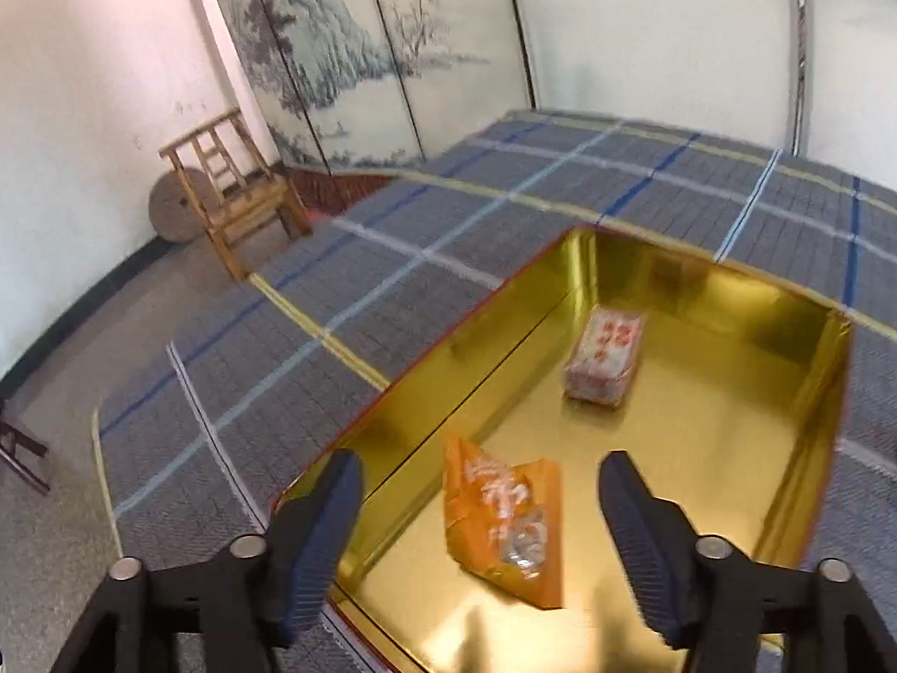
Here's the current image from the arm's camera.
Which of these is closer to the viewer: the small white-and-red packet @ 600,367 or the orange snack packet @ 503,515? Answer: The orange snack packet is closer.
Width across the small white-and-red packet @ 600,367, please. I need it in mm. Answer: 33 mm or so.
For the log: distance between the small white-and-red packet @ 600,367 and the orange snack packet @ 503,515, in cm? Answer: Best guess: 9.1 cm.
